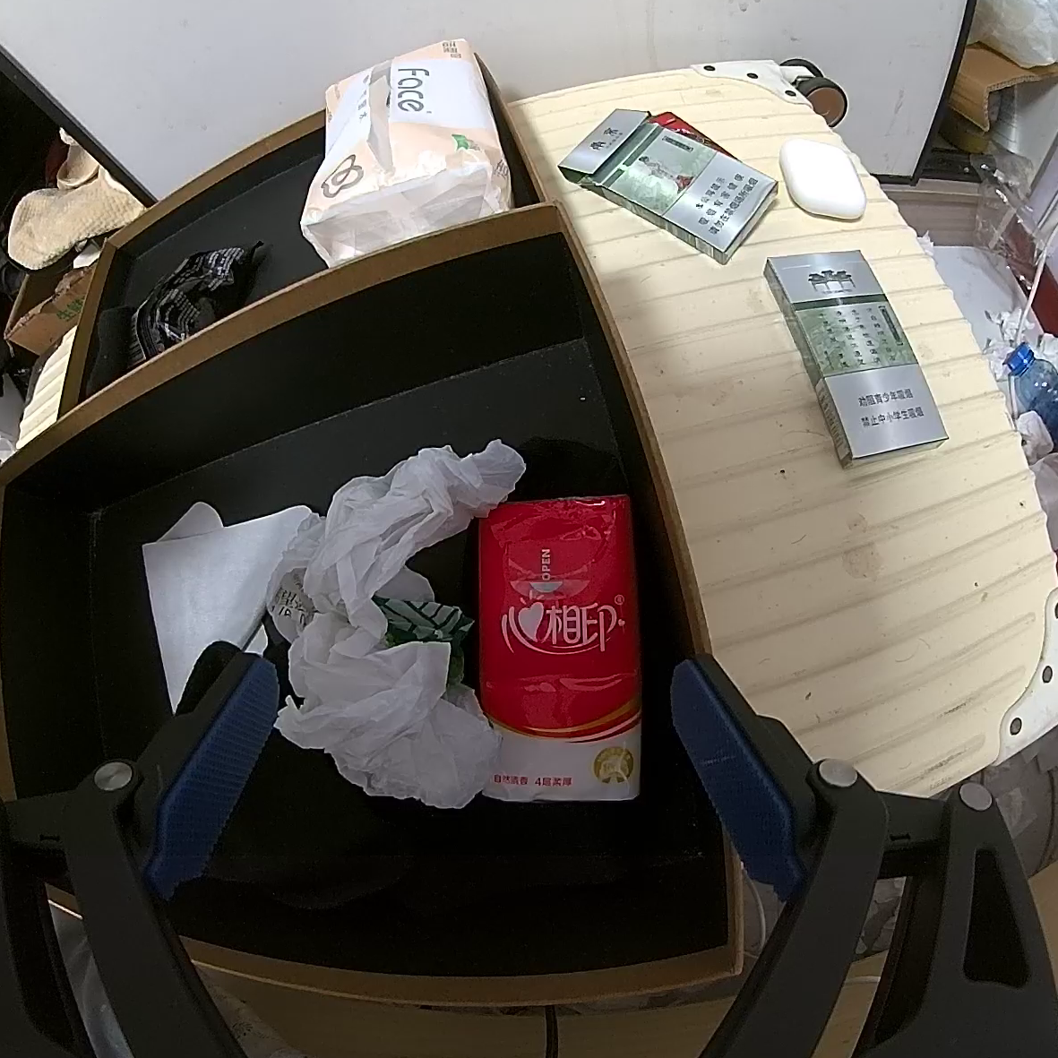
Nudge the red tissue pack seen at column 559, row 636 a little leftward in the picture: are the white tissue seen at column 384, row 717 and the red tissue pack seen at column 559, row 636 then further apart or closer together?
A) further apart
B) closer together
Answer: B
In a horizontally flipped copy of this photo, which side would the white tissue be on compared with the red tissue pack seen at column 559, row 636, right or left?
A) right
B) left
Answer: A
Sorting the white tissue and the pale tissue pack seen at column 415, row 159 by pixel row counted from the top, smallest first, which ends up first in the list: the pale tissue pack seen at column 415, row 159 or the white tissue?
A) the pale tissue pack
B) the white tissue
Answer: A
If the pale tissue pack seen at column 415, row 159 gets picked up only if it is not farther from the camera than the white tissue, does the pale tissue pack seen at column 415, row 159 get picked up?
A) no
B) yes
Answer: A
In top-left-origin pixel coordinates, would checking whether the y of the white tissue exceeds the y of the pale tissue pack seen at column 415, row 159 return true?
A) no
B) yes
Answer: B
